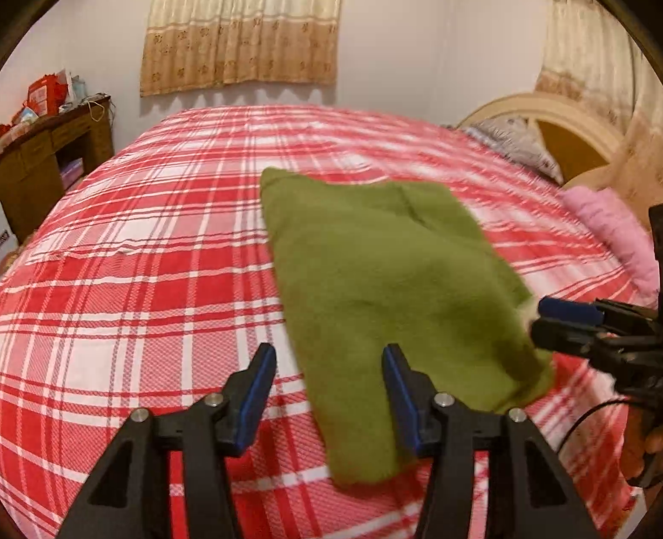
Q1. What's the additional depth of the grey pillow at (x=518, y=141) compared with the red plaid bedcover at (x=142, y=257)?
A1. 31.8 inches

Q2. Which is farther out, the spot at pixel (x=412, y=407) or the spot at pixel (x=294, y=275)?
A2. The spot at pixel (x=294, y=275)

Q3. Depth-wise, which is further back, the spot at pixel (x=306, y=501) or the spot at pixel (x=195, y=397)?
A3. The spot at pixel (x=195, y=397)

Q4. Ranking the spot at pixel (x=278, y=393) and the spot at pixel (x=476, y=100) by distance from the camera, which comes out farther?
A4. The spot at pixel (x=476, y=100)

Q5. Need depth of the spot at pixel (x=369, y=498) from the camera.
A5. 3.8 inches

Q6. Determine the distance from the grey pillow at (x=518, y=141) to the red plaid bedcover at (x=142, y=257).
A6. 62.5 inches

